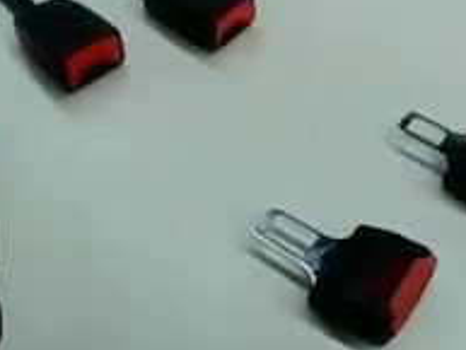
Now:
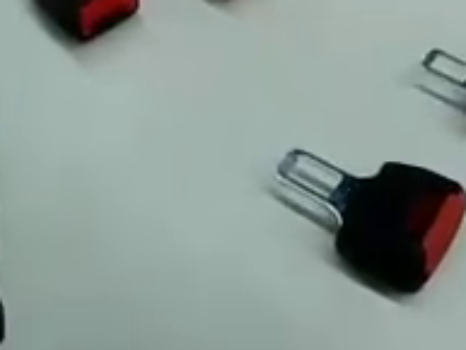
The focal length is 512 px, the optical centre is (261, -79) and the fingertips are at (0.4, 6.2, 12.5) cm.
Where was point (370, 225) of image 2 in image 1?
[341, 284]
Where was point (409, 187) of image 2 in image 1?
[380, 249]
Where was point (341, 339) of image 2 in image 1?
out of view
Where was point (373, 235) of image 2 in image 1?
[344, 294]
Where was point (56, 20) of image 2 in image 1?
[43, 68]
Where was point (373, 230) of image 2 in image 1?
[344, 289]
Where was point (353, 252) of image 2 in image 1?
[325, 308]
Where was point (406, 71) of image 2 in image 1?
[383, 132]
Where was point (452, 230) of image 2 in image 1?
[419, 292]
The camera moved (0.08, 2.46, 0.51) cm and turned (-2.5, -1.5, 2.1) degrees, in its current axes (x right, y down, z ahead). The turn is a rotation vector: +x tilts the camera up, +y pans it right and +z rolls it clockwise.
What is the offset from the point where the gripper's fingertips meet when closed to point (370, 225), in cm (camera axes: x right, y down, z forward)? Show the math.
Same point in image 1: (341, 284)
Lens distortion: too large to triangulate
Depth by eye ≈ 18.2 cm
Right of the camera ≈ 4.5 cm
Down from the camera ≈ 12.7 cm
Offset = (right, down, depth) - fingertips = (4.5, 12.7, 18.2) - (0.4, 6.2, 12.5) = (4.1, 6.5, 5.7) cm
Is that point where the fingertips would close? no
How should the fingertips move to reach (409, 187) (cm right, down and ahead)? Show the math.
Same point in image 1: (380, 249)
Lens distortion: too large to triangulate
Depth by eye ≈ 19.2 cm
Right of the camera ≈ 6.4 cm
Down from the camera ≈ 11.5 cm
Offset = (right, down, depth) - fingertips = (6.4, 11.5, 19.2) - (0.4, 6.2, 12.5) = (6.0, 5.3, 6.7) cm
Is that point where the fingertips would close? no
